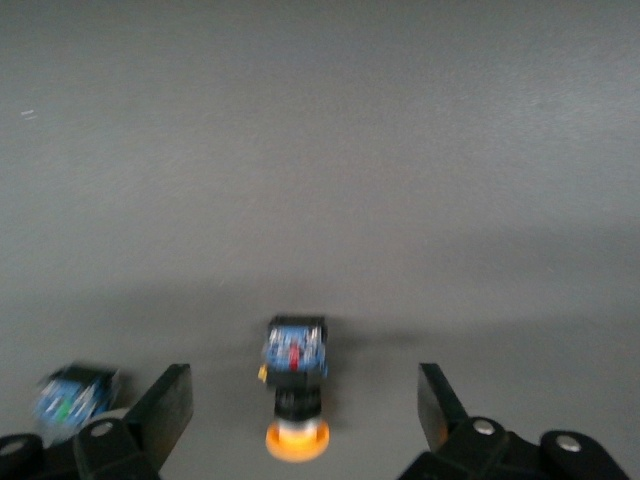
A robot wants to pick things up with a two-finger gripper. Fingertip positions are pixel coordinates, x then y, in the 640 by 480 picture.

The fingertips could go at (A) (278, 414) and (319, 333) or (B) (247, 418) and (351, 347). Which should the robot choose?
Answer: B

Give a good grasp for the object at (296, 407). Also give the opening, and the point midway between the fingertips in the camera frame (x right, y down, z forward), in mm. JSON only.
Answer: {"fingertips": [[251, 376], [345, 378]], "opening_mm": 61, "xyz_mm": [-16, 87, 247]}

